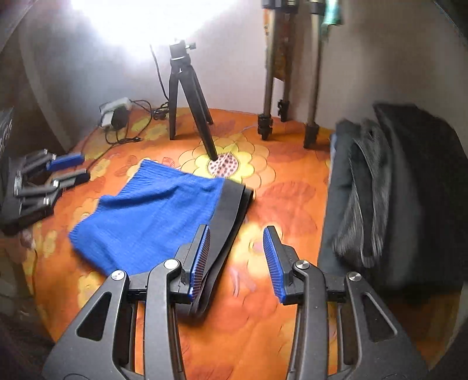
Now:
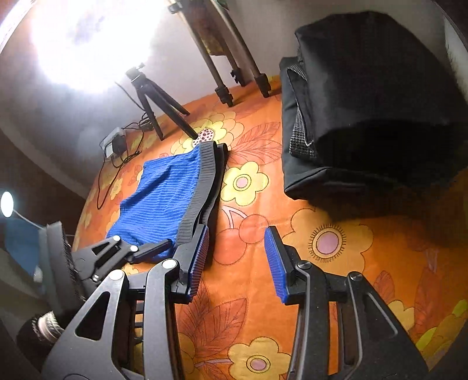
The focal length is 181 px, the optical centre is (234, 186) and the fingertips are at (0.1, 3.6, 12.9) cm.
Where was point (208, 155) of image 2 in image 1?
[231, 200]
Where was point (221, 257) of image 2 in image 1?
[216, 322]
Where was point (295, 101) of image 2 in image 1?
[350, 184]
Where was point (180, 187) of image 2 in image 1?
[182, 220]
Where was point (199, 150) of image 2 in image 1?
[220, 186]
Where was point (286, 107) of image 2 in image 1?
[338, 185]
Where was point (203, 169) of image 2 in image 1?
[219, 213]
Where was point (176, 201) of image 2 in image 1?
[174, 236]
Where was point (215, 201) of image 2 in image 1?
[224, 258]
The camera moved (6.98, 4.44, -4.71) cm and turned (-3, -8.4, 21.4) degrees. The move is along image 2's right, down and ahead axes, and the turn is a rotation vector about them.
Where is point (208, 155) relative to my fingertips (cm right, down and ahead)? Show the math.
In image 1: (231, 200)
Lens distortion: small
Corrected for the turn = (231, 200) rotated by (3, 8.4, -21.4) degrees = (261, 186)
Shift in x = 261 - 208 = 53 px
Pixels from centre = 261 - 234 = 27 px
Depth = (focal length * move right - pixels from centre * move ahead) / shift = (181 * 6.98 - 27 * (-4.71)) / 53 = (1263.38 - (-127.17)) / 53 = 1390.55 / 53 = 26.2 cm
Right of the camera = (x - centre x) * depth / focal length = (208 - 234) * 26.2 / 181 = -3.8 cm
Down from the camera = (y - centre y) * depth / focal length = (155 - 186) * 26.2 / 181 = -4.5 cm
From the fingertips = (right, down, depth) - fingertips = (-3.8, -4.5, 26.2) - (0.1, 3.6, 12.9) = (-3.9, -8.1, 13.3) cm
Between the fingers? no
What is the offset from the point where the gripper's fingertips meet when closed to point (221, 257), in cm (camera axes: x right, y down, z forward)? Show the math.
In image 1: (216, 322)
Lens distortion: too large to triangulate
Estimated depth: about 20.1 cm
Right of the camera: about -1.6 cm
Down from the camera: about 8.4 cm
From the fingertips = (right, down, depth) - fingertips = (-1.6, 8.4, 20.1) - (0.1, 3.6, 12.9) = (-1.7, 4.8, 7.2) cm
Between the fingers? no
